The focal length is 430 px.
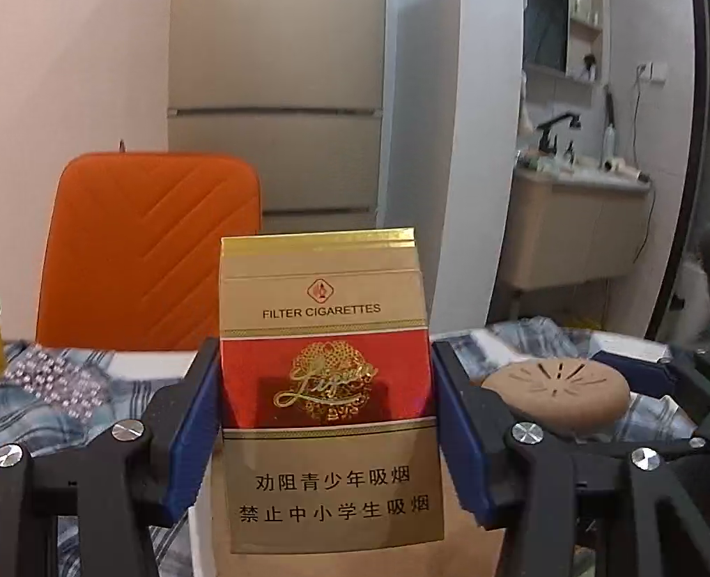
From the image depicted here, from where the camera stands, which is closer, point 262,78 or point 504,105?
point 262,78

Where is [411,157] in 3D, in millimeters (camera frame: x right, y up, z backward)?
(200, 448, -1427)

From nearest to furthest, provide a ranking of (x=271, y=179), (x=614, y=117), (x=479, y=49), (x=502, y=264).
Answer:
1. (x=271, y=179)
2. (x=479, y=49)
3. (x=502, y=264)
4. (x=614, y=117)

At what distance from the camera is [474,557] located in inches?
8.85

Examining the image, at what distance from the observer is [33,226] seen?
49.72 inches

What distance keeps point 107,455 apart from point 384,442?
68 mm

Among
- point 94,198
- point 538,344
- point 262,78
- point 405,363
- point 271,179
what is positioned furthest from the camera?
point 271,179

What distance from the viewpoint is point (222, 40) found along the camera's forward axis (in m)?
0.807

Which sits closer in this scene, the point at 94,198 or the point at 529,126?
the point at 94,198

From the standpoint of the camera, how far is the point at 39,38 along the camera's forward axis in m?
0.990

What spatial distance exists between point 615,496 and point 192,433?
87mm

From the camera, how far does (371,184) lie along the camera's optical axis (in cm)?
106.4

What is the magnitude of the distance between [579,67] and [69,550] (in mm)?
2257

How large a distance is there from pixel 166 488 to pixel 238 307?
58 mm

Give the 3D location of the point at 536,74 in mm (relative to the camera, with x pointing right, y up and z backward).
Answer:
(825, 914, -1605)

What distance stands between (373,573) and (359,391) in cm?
17.8

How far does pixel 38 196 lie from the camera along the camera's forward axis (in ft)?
4.024

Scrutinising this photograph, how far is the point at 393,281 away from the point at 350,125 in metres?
0.949

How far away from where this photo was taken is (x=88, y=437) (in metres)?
0.272

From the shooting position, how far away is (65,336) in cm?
56.3

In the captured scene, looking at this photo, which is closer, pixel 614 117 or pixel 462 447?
pixel 462 447

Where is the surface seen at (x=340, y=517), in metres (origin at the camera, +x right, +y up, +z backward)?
(-0.003, -0.061, -0.102)

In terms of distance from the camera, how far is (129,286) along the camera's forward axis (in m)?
0.564
